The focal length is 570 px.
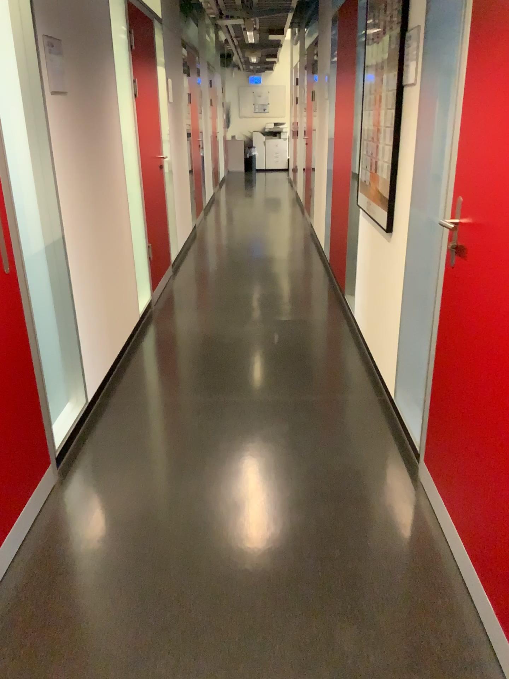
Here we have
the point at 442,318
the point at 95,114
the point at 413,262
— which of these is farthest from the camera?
the point at 95,114

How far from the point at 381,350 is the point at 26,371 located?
1777 millimetres

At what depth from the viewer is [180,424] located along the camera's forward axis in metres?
2.77

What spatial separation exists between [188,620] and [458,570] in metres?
0.83

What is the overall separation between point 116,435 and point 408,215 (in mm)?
1669

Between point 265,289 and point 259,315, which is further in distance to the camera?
point 265,289

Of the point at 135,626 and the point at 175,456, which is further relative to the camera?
the point at 175,456

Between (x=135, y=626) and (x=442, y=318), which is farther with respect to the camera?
(x=442, y=318)

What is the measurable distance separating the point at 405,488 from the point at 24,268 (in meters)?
1.68

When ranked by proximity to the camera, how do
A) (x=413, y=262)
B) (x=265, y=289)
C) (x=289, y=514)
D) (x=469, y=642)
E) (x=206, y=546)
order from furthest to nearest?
(x=265, y=289)
(x=413, y=262)
(x=289, y=514)
(x=206, y=546)
(x=469, y=642)

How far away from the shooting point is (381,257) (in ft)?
9.71

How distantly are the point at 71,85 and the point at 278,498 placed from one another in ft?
6.72

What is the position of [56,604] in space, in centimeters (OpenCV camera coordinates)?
(-61, 84, 175)

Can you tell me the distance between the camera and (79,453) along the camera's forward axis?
100.0 inches

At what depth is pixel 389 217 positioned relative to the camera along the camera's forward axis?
2.72 meters

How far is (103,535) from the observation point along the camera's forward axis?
6.64ft

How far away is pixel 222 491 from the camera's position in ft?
7.43

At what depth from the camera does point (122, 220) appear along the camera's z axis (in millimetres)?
3453

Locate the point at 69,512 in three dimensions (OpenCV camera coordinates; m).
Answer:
(-0.70, 0.68, 2.15)

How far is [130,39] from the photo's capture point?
12.4 ft

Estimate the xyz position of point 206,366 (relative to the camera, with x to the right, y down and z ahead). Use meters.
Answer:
(-0.28, 0.20, 3.40)

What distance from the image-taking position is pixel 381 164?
2738 millimetres

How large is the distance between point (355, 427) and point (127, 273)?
1.76m
